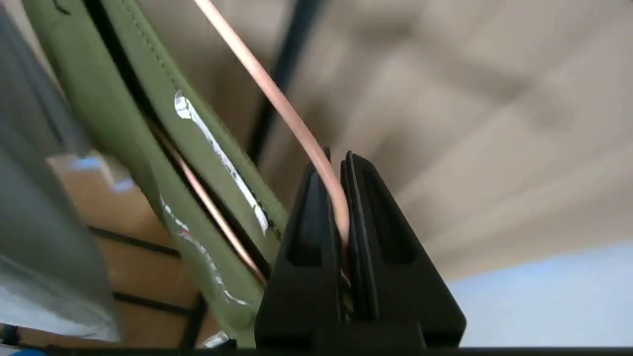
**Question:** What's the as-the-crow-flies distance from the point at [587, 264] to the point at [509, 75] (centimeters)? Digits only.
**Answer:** 49.3

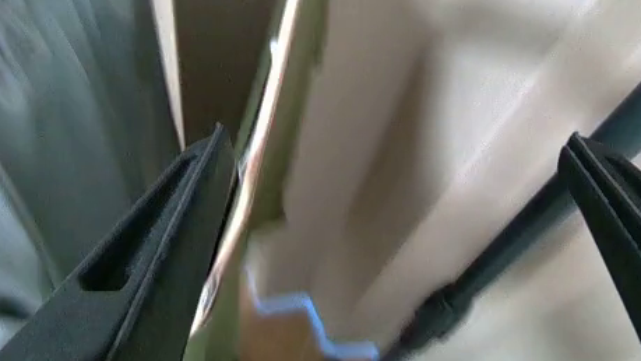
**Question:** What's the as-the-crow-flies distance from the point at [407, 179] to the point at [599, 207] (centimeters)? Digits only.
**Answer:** 50.4

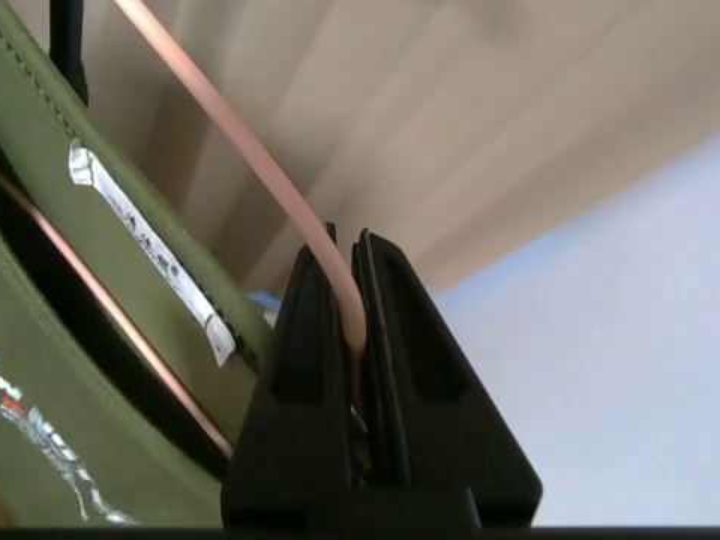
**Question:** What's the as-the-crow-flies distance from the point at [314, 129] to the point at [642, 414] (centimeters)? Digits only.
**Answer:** 63.3

